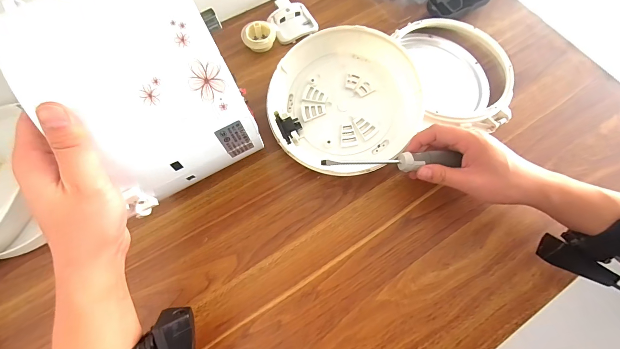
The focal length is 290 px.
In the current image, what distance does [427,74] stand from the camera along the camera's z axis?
0.471m

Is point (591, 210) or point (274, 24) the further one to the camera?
point (274, 24)

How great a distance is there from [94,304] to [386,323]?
284 millimetres

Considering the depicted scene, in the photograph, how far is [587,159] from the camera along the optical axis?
414 millimetres

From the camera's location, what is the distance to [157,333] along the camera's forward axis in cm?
25.3

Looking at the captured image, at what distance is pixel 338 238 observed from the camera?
0.369 metres

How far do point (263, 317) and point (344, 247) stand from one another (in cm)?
12.5

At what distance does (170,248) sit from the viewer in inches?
14.23

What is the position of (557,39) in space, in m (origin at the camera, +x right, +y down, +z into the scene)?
(0.422, -0.231, 0.495)

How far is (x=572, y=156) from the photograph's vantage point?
417 mm

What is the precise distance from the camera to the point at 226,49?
0.463 meters

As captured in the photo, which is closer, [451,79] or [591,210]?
[591,210]

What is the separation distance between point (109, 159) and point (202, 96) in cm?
9.7

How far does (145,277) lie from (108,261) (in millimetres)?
133

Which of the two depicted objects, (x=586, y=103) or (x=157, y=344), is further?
(x=586, y=103)

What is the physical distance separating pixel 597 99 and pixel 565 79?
0.056 m

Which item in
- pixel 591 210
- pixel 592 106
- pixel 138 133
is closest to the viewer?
pixel 138 133

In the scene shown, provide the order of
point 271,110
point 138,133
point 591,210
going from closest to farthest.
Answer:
point 138,133, point 591,210, point 271,110

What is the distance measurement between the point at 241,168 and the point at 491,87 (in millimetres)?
397

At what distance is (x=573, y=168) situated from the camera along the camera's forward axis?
409 mm

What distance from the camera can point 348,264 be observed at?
35.6 cm

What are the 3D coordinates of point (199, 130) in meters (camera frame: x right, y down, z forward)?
(-0.095, -0.038, 0.249)

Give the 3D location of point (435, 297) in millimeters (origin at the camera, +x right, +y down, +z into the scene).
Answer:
(149, 147, 345)
